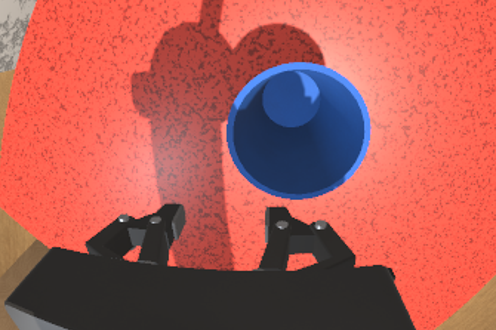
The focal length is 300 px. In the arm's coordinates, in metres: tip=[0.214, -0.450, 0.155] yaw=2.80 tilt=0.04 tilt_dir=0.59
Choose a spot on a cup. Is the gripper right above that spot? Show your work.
Cup: at (298, 130)
Where the gripper would land: (244, 143)
Gap right in the image ≈ 0.038 m
Gap up in the image ≈ 0.013 m
Image right, in the arm's axes = (cos(yaw), sin(yaw)) = (cos(2.80), sin(2.80)) = (-0.942, 0.335)
Image up, in the arm's axes = (-sin(yaw), cos(yaw)) = (-0.335, -0.942)
Move = gap right × image right + gap up × image up = 0.038 × (-0.942, 0.335) + 0.013 × (-0.335, -0.942) = (-0.040, 0.000) m
Target = tip + move = (0.214, -0.450) + (-0.040, 0.000) = (0.174, -0.450) m
Distance to move = √((-0.040)² + 0.000²) = 0.040 m
Lined up (within 0.02 m)? 0.040 ≥ 0.02, so no
